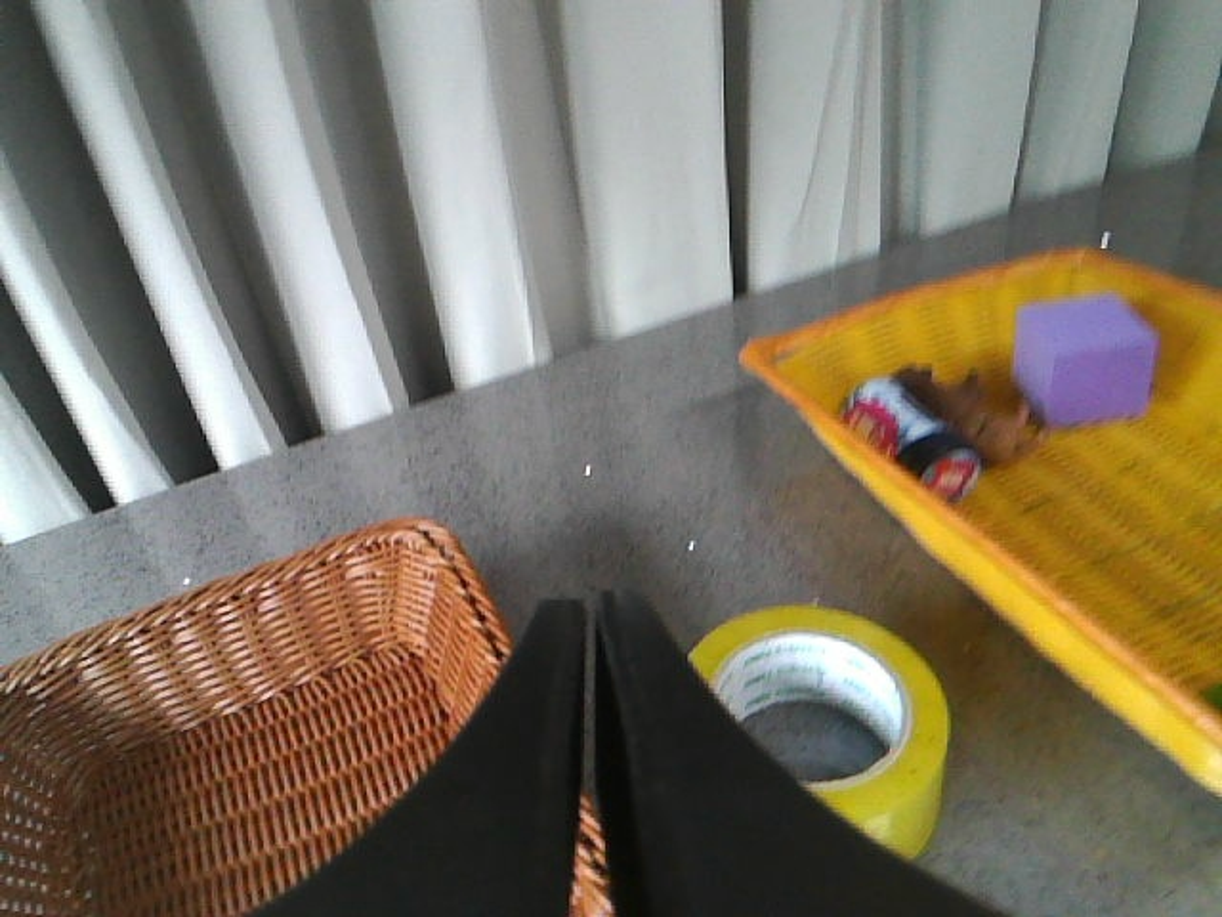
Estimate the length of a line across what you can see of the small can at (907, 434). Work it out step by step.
True span: about 9.1 cm
Opposite edges: (856, 390), (971, 488)
Apparent span = sqrt((971 - 856)^2 + (488 - 390)^2) = 151 px
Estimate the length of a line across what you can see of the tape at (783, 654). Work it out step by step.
True span: about 10.9 cm
Opposite edges: (752, 613), (941, 797)
Apparent span = sqrt((941 - 752)^2 + (797 - 613)^2) = 264 px
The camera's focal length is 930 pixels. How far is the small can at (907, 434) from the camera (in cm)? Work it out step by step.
Depth = focal length * true span / apparent span = 930 * 9.1 / 151 = 56.0 cm
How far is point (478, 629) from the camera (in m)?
0.434
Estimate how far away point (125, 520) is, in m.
0.649
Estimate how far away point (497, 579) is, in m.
0.550
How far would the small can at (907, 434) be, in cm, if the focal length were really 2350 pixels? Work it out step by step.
Depth = focal length * true span / apparent span = 2350 * 9.1 / 151 = 141.6 cm
